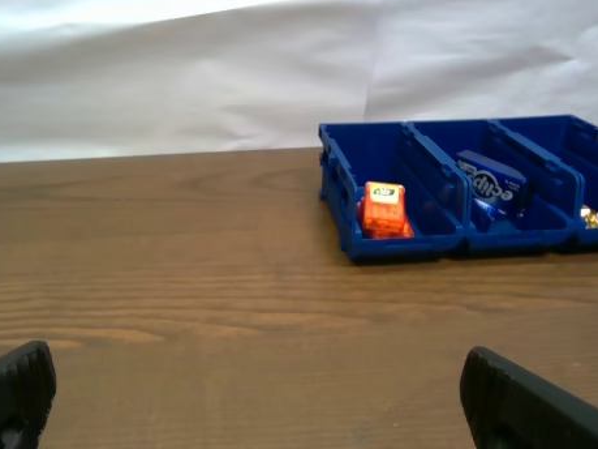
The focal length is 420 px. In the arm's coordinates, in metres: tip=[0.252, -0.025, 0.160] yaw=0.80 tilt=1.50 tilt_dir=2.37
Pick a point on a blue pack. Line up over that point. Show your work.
Blue pack: pixel (499, 182)
Spot straight below the gripper: below the picture
Error right in the picture ~ 0.227 m
Error up in the picture ~ 0.326 m
Picture right, in the arm's axes = (cos(yaw), sin(yaw)) = (cos(0.80), sin(0.80)) = (0.697, 0.717)
Picture up, in the arm's axes = (-sin(yaw), cos(yaw)) = (-0.717, 0.697)
Move = error right * picture right + error up * picture up = 0.227 * (0.697, 0.717) + 0.326 * (-0.717, 0.697) = (-0.076, 0.390) m
Goal = tip + move = (0.252, -0.025) + (-0.076, 0.390) = (0.176, 0.365) m
Distance to move = sqrt((-0.076)**2 + 0.390**2) = 0.397 m
Already lined up (within 0.02 m)? 0.397 >= 0.02, so no
